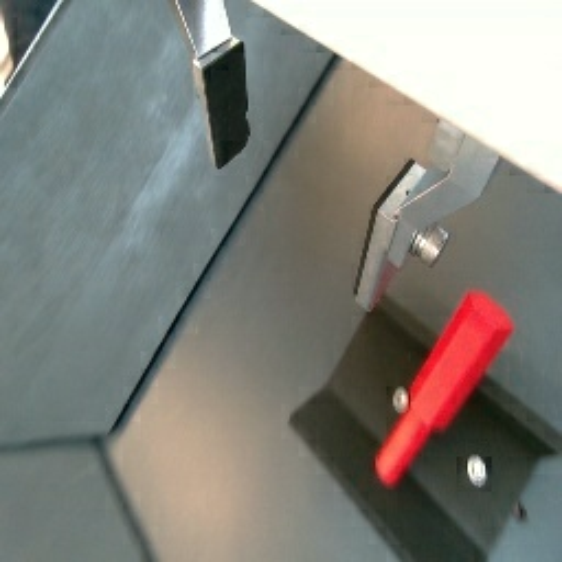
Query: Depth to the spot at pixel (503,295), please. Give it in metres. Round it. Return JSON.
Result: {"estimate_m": 0.23}
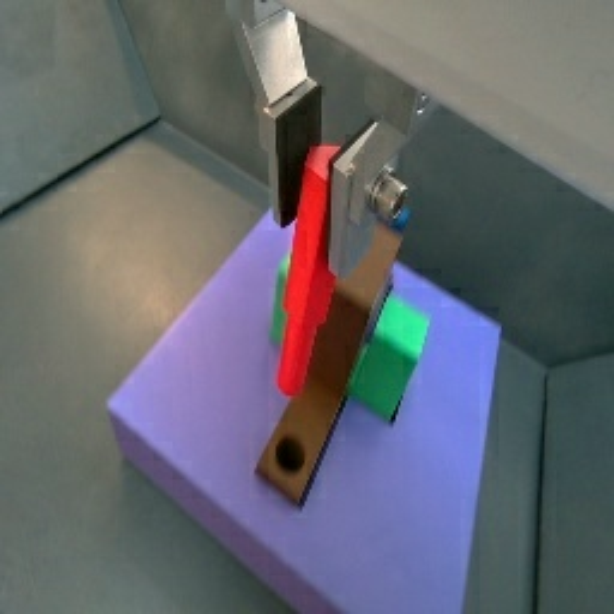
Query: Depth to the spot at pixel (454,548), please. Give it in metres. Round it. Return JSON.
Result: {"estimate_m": 0.23}
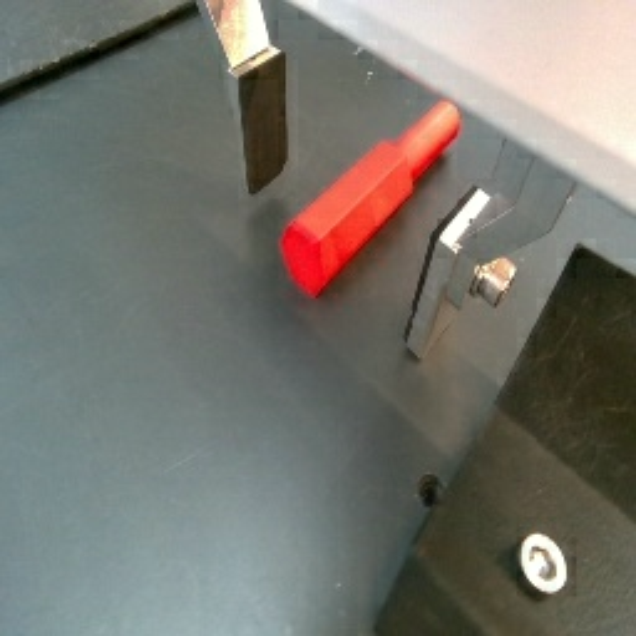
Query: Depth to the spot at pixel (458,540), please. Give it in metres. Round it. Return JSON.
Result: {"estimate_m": 0.09}
